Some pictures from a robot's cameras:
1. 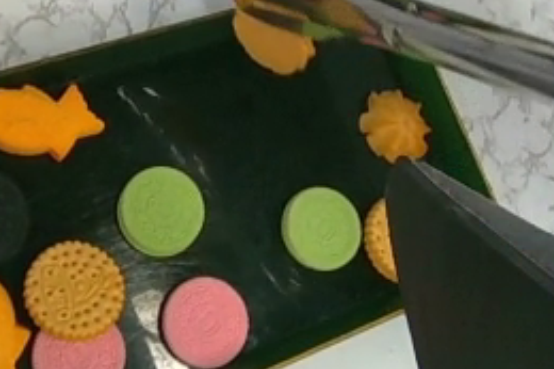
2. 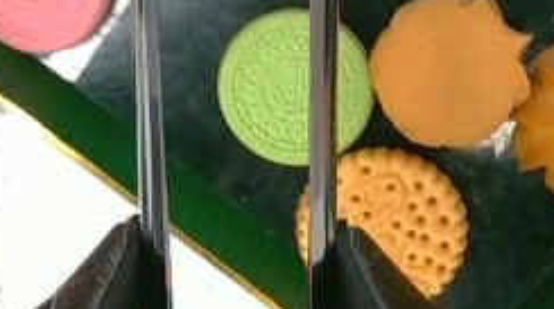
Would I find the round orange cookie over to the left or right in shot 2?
right
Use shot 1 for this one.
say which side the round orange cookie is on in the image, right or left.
left
